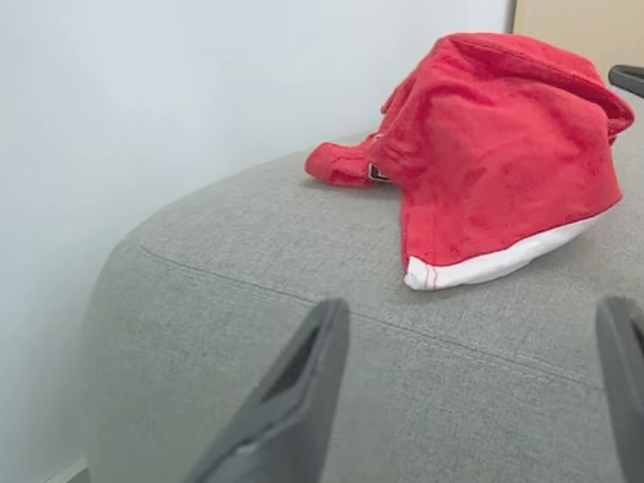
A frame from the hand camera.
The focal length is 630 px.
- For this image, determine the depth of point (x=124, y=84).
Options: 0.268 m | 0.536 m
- 0.536 m
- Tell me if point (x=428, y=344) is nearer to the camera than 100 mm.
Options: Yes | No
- No
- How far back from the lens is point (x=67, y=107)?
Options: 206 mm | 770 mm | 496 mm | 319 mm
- 496 mm
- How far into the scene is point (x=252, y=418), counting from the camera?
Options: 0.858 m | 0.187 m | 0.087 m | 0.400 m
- 0.087 m
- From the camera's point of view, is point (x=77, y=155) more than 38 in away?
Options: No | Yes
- No
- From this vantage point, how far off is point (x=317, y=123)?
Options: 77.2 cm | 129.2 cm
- 77.2 cm
